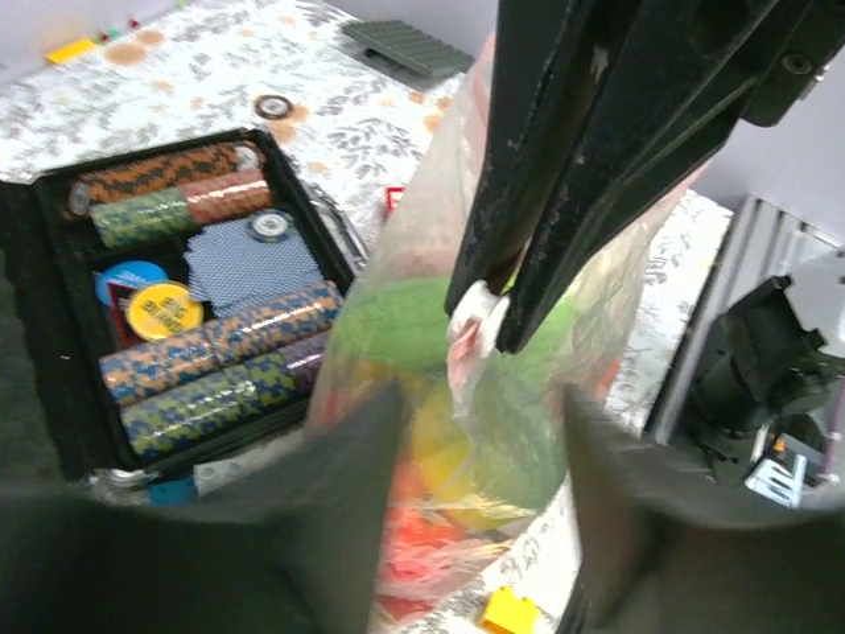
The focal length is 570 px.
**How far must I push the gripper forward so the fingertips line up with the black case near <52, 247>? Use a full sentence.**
Only counting the approach direction, the black case near <52, 247> is forward of the fingertip plane by 0.238 m.

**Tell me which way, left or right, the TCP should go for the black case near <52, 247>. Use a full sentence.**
The lateral correction needed for the black case near <52, 247> is to the left.

